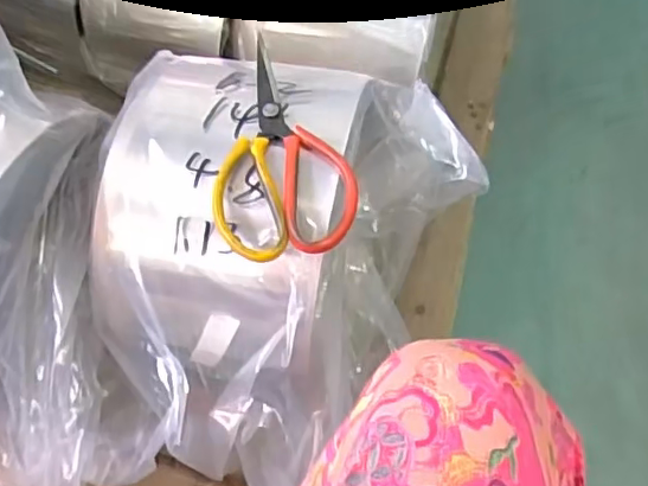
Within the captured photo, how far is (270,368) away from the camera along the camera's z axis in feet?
1.412

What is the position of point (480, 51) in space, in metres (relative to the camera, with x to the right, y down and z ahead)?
(0.180, -0.220, 0.783)

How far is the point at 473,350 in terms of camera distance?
358mm

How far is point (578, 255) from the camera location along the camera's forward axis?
865 mm

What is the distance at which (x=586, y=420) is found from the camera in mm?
777

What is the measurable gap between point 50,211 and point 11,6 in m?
0.343

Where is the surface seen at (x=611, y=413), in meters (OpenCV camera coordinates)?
(0.326, 0.193, 0.780)

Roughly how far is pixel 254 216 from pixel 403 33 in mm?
247

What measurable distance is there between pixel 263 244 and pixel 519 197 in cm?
56.6

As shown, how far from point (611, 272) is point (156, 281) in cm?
63.0

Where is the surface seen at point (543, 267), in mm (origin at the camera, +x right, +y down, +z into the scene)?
(274, 30, 856)

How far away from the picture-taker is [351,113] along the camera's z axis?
463 millimetres

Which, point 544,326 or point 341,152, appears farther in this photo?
point 544,326

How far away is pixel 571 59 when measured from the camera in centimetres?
101.1

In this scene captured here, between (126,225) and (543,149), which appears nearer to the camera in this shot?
(126,225)

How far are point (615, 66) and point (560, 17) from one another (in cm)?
11.2

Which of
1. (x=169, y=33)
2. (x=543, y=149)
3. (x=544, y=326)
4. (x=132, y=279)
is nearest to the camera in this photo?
(x=132, y=279)

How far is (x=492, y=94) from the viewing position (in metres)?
0.751

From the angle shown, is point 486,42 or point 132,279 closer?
point 132,279

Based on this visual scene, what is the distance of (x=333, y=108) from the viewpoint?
46.7cm

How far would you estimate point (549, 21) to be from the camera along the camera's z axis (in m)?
1.029

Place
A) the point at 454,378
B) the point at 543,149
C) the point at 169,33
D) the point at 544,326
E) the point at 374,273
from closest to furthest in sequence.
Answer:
the point at 454,378 < the point at 374,273 < the point at 169,33 < the point at 544,326 < the point at 543,149

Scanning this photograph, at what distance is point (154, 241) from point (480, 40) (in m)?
0.516
